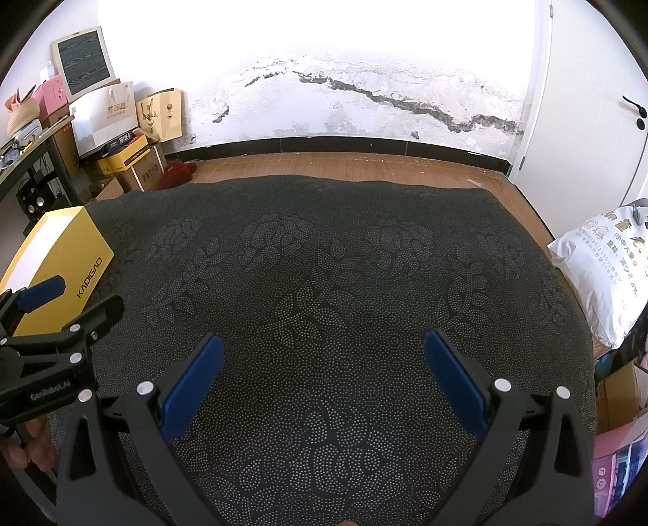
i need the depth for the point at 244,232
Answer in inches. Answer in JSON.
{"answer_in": 12.6}
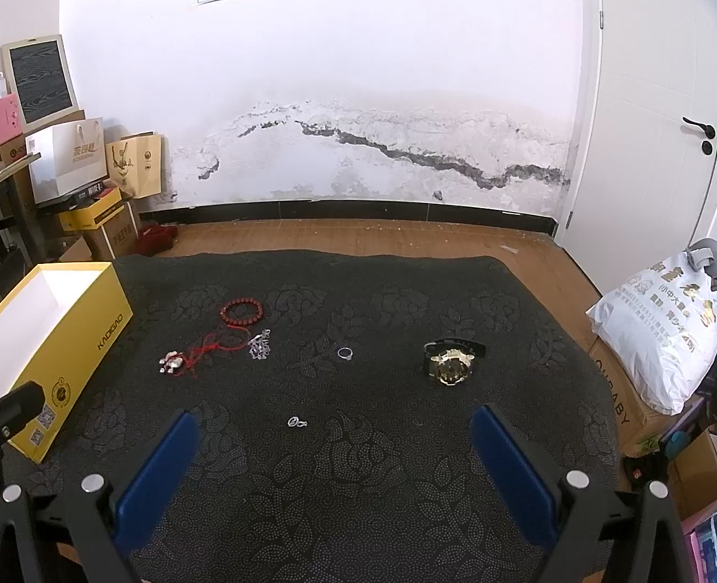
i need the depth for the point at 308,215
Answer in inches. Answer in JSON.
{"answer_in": 68.6}
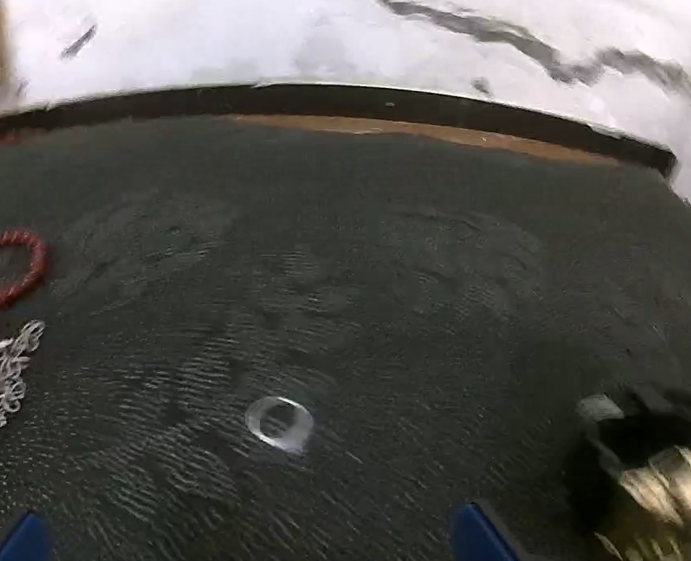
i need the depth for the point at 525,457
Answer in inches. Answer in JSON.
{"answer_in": 6.1}
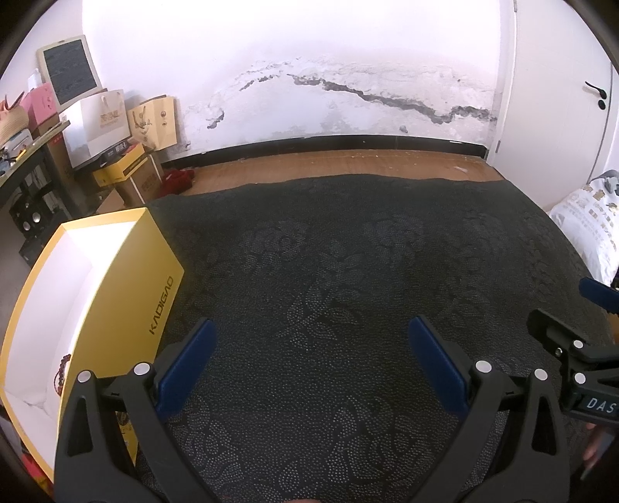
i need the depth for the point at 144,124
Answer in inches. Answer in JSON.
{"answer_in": 40.9}
